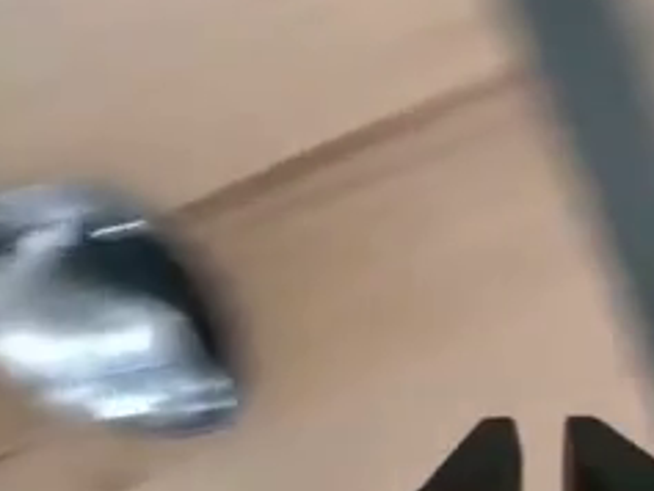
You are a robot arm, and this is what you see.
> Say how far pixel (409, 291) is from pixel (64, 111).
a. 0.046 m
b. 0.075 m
b.
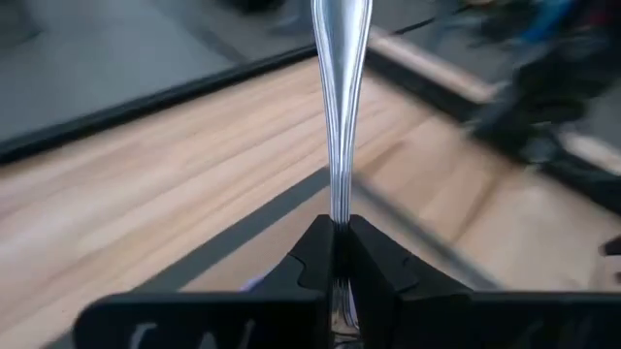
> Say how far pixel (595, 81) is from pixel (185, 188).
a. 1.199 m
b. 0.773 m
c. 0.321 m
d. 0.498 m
d.
